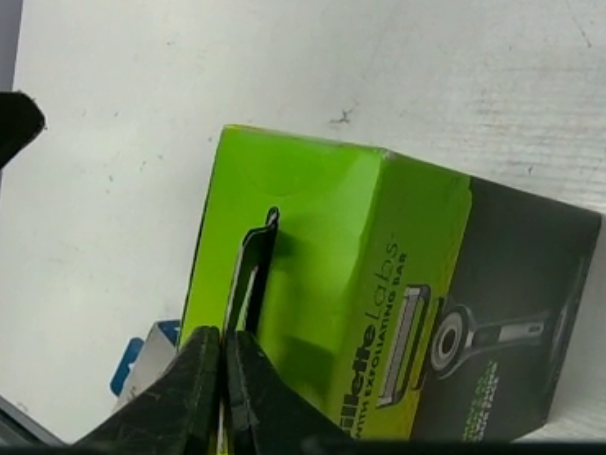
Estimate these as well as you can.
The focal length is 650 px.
At what distance from the camera does point (x=503, y=349) appear, in millimeters?
=> I'd say 231 mm.
Camera-to-point (x=243, y=223) range, in millimeters?
=> It's 167 mm away.
How much distance separates the camera from point (x=64, y=243), in millimeters?
=> Close to 541 mm.
depth of point (x=271, y=427)
Give it in millimeters.
=> 85 mm from the camera.
How far from the camera would you say point (x=461, y=364) is, in millimeters?
=> Estimated at 205 mm.
As seen in the photo, which lies farther from the camera: point (x=210, y=161) or point (x=48, y=105)?
=> Probably point (x=48, y=105).
